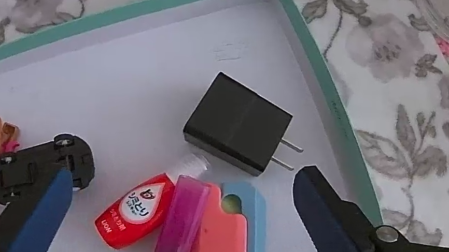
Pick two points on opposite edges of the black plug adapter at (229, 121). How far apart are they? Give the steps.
Physical size: about 5.0 cm
Endpoints: (198, 103), (276, 149)
Size in pixels = sqrt((276 - 198)^2 + (149 - 103)^2) = 91 px
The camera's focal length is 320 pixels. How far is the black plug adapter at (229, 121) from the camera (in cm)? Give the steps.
Depth = focal length * physical size / size in pixels = 320 * 5.0 / 91 = 17.6 cm
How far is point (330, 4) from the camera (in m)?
0.23
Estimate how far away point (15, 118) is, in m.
0.22
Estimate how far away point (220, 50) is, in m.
0.23
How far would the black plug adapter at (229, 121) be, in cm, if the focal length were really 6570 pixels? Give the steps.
Depth = focal length * physical size / size in pixels = 6570 * 5.0 / 91 = 361.0 cm
